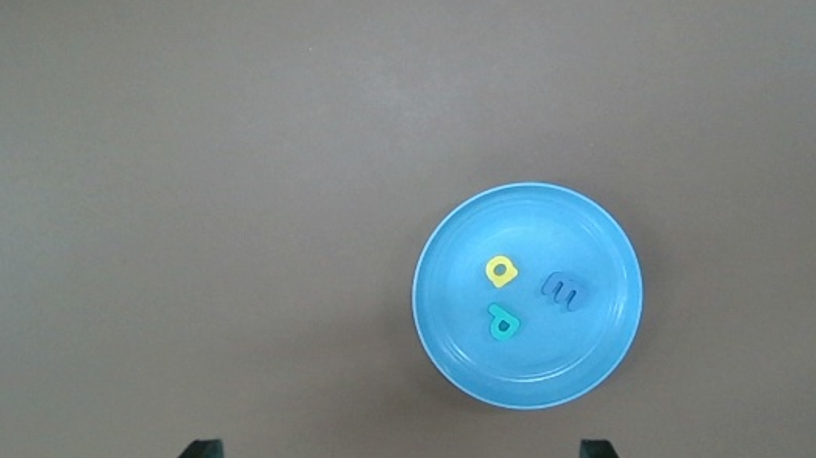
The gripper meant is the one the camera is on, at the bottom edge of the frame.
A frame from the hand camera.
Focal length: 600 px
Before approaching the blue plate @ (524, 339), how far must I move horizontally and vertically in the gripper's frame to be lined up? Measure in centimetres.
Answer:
Go 8.3 centimetres right and 7.1 centimetres down.
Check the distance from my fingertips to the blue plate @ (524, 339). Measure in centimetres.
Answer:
The gap is 38.2 centimetres.
